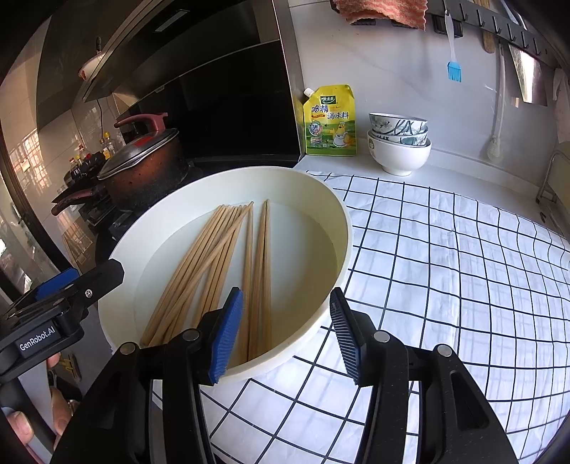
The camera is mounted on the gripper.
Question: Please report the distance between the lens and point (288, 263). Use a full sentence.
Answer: The distance from the camera to point (288, 263) is 24cm.

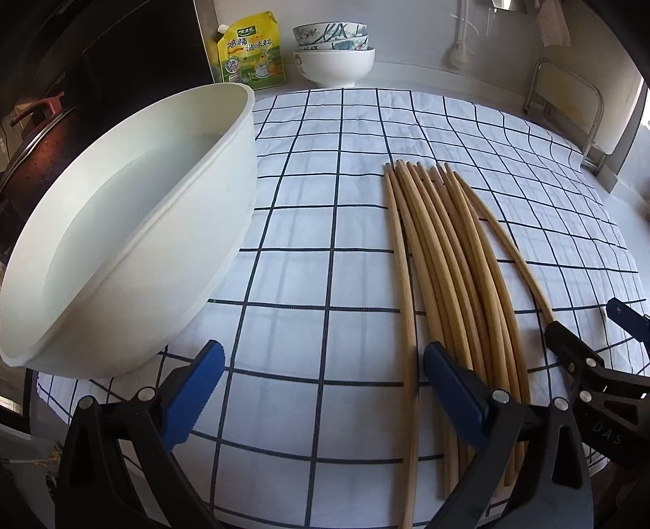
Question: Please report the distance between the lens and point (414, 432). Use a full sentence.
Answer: The distance from the camera to point (414, 432) is 9cm.

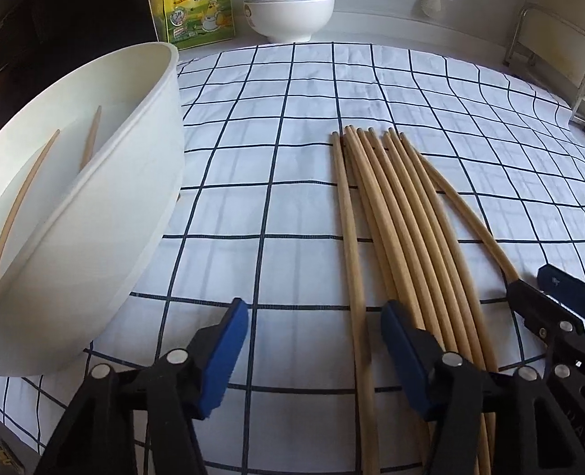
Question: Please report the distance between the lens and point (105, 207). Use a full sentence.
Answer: The distance from the camera to point (105, 207) is 9cm.

